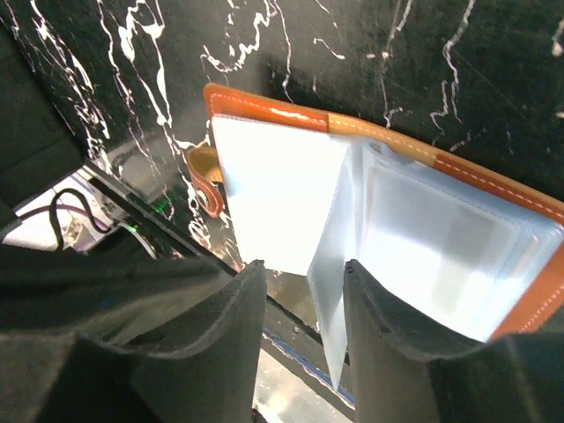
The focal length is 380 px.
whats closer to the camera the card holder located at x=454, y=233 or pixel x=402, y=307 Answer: pixel x=402, y=307
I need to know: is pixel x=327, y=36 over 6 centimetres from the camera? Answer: yep
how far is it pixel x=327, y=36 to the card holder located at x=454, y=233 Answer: about 8.1 centimetres
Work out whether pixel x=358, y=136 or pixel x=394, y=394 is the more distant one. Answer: pixel x=358, y=136
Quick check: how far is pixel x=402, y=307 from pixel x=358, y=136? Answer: about 7.4 centimetres
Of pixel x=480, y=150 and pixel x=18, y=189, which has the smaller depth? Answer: pixel x=480, y=150
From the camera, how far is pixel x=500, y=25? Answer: about 9.4 centimetres
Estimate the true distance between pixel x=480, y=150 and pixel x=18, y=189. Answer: about 40.8 centimetres
